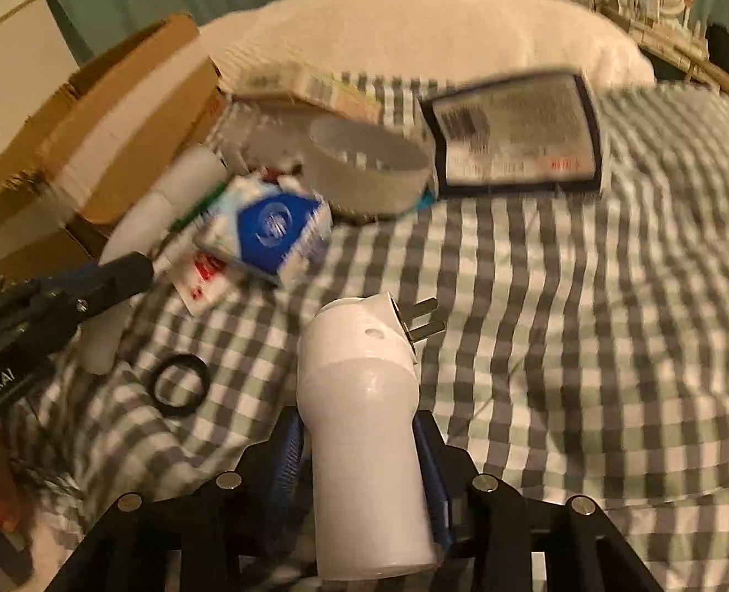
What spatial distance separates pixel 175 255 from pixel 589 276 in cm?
26.5

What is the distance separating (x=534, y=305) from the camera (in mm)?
158

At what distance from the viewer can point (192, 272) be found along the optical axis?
0.191 metres

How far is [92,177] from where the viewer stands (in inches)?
6.24

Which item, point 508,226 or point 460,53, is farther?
point 460,53

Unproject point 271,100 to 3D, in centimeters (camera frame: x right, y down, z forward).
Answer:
(-6.4, -14.1, 20.7)

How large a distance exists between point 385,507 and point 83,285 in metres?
0.127

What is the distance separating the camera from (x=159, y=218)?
127mm

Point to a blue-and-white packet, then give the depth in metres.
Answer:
(269, 225), 0.173 metres

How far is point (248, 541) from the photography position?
2.17 inches

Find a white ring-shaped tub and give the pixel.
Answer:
(369,164)

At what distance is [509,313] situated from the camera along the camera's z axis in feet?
0.521

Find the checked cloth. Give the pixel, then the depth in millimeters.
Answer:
[606, 346], 129 millimeters

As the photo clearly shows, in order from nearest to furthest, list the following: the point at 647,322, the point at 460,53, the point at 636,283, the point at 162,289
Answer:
the point at 647,322
the point at 636,283
the point at 162,289
the point at 460,53

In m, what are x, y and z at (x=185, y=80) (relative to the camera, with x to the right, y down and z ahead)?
(-0.167, -0.213, 0.246)

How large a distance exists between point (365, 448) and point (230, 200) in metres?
0.162

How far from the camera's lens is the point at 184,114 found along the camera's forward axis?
254mm

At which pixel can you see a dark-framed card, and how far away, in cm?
(518, 136), 18.3 cm

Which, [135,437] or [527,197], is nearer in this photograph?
[135,437]

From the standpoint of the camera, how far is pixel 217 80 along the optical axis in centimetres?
30.6

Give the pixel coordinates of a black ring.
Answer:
(180, 385)

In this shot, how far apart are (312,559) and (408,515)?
6.6 centimetres
